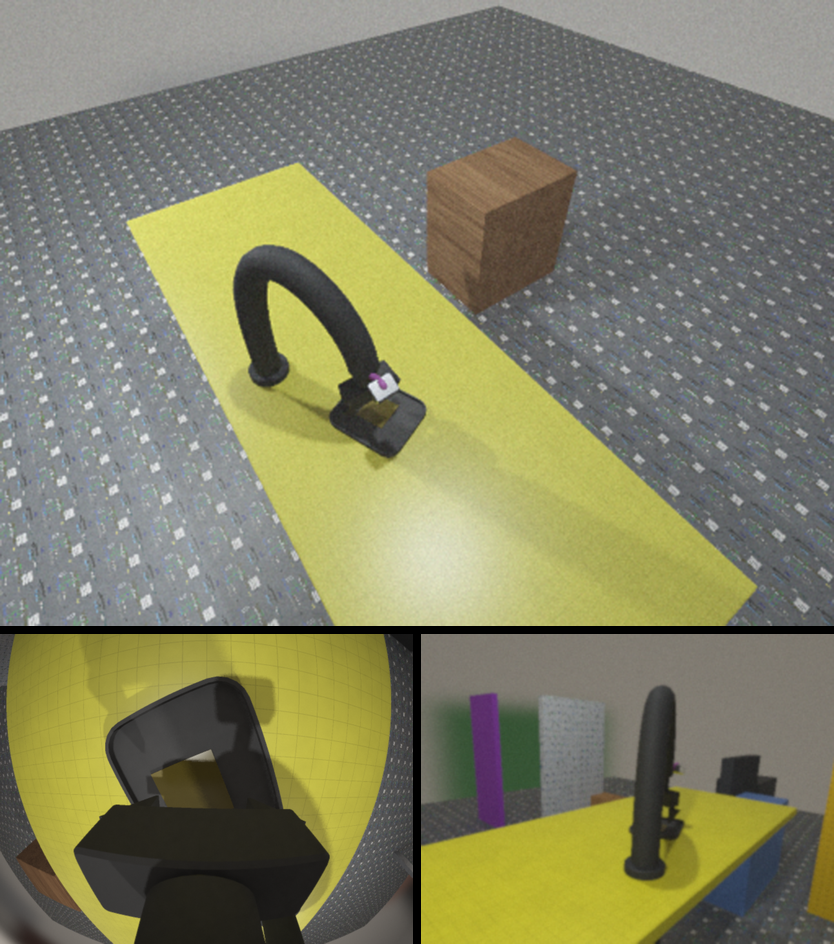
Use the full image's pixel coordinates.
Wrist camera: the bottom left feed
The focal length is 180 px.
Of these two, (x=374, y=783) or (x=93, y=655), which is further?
(x=374, y=783)

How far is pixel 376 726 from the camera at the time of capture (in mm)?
144

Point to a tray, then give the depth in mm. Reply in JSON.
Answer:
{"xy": [191, 734], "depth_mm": 159}

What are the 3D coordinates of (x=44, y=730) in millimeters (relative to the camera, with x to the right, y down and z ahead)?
(-214, -77, 158)

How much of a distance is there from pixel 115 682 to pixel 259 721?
0.488 feet

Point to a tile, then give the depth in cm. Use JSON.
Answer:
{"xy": [193, 784], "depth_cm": 17.4}

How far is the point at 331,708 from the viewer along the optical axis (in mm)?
144

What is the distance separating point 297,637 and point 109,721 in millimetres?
214

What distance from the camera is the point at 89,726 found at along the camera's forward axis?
0.16 m

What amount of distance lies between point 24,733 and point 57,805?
12.6 centimetres

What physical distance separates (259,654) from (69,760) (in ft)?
0.79

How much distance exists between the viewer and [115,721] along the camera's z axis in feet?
0.52

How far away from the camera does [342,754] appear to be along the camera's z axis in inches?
6.35

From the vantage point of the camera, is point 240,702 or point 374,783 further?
point 374,783

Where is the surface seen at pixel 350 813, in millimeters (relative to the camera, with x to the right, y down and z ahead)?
(197, 33, 188)

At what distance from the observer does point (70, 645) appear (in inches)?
4.70

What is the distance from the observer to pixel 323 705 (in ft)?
0.47

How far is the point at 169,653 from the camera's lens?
0.435 feet
